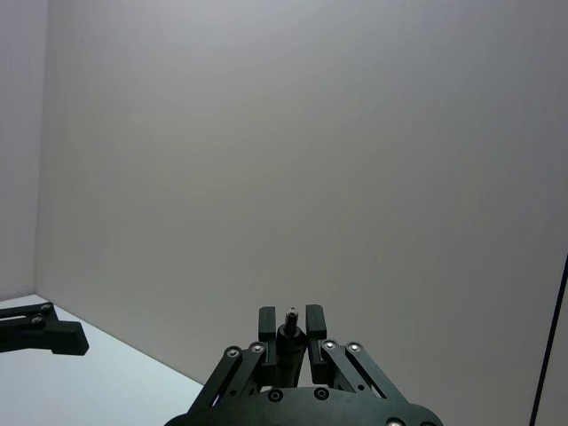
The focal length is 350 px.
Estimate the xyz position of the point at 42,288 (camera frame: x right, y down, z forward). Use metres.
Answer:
(-0.552, 0.174, 0.796)

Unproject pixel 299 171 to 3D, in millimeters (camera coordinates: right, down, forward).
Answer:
(23, -56, 468)

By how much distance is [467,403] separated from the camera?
15.23 inches

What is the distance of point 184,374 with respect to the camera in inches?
23.18

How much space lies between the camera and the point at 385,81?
408 mm

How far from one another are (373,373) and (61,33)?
84.7 cm

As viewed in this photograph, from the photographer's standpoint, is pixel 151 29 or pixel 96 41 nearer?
pixel 151 29

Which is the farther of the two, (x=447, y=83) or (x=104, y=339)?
(x=104, y=339)

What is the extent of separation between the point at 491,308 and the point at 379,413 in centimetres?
34.2

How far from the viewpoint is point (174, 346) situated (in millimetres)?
601

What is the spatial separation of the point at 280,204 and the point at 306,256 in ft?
0.265

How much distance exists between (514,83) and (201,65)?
1.351 feet

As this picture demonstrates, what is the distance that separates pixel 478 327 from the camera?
377 millimetres

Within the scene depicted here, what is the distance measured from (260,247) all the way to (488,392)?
322 millimetres

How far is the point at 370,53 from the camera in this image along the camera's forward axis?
16.27 inches

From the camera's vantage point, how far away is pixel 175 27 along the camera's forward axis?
54.6 centimetres

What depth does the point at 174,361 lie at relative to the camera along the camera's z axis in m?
0.601

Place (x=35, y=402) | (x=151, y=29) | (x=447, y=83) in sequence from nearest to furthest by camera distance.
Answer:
(x=447, y=83)
(x=35, y=402)
(x=151, y=29)

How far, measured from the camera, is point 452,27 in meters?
0.371

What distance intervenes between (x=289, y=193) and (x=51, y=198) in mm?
579

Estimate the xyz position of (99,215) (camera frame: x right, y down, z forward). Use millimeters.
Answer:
(-353, 4, 673)

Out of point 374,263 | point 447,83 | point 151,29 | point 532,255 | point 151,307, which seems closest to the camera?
point 532,255

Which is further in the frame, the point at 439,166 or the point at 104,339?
the point at 104,339
